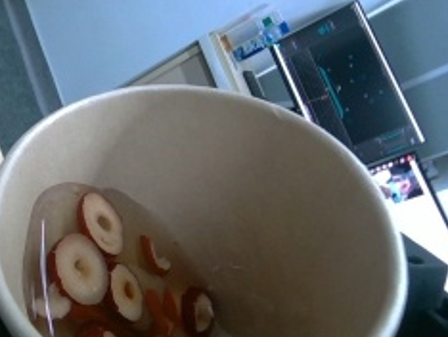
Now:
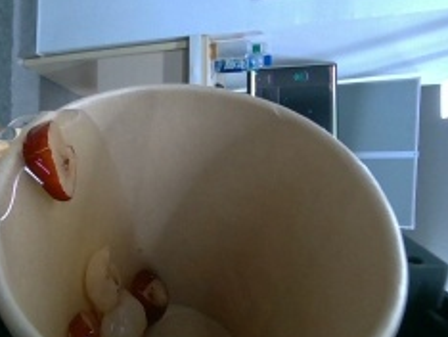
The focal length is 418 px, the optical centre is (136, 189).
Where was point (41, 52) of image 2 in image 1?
hidden
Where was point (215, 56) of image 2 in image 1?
[230, 47]
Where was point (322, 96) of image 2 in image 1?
[358, 37]
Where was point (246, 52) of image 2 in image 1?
[259, 30]
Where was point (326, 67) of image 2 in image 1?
[349, 7]
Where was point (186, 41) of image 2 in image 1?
[197, 45]
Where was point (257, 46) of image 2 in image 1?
[267, 19]
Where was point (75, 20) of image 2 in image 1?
[90, 72]
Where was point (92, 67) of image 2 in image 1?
hidden
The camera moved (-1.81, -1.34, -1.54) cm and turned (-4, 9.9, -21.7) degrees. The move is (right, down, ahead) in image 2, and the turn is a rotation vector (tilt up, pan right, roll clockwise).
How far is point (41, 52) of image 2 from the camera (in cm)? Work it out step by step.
Match in image 1: hidden, so can't triangulate
Depth by eye ≈ 163.8 cm
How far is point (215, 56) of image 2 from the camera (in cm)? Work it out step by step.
Match in image 1: (230, 47)
Lens distortion: small
Corrected for the turn = (230, 47) rotated by (4, -9.9, 21.7) degrees = (210, 51)
Shift in x = 210 − 215 = -5 px, too small to triangulate
Depth by eye ≈ 152.7 cm
